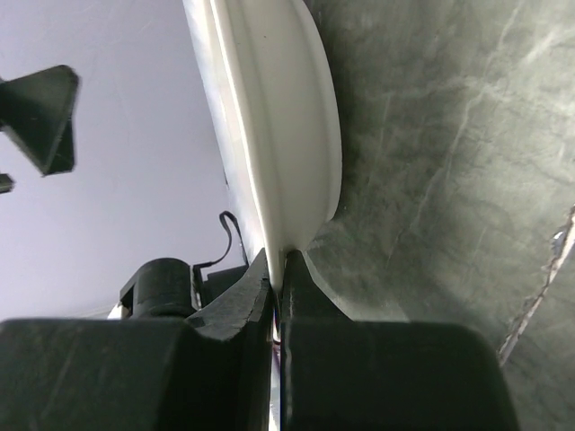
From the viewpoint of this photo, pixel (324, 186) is 143 mm away.
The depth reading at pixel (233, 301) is 89 mm.
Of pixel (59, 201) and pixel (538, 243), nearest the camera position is pixel (538, 243).
